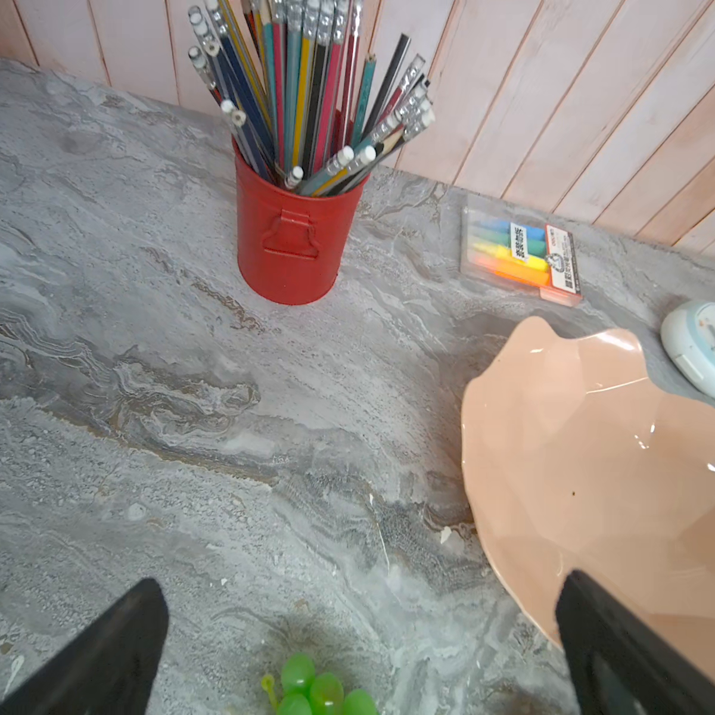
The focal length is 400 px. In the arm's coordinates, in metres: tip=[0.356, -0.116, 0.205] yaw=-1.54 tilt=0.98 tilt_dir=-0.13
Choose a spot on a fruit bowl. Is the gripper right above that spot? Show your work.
Fruit bowl: pixel (593, 455)
Spot straight below the gripper: (284, 602)
Error right in the image ~ 0.263 m
Error up in the image ~ 0.106 m
Image right, in the arm's axes = (cos(yaw), sin(yaw)) = (cos(-1.54), sin(-1.54)) = (0.031, -1.000)
Image up, in the arm's axes = (-sin(yaw), cos(yaw)) = (1.000, 0.031)
Move = error right * image right + error up * image up = 0.263 * (0.031, -1.000) + 0.106 * (1.000, 0.031) = (0.114, -0.260) m
Goal = tip + move = (0.356, -0.116) + (0.114, -0.260) = (0.470, -0.376) m
Length of the move = sqrt(0.114**2 + (-0.260)**2) = 0.284 m
Lined up (within 0.02 m)? 0.284 >= 0.02, so no
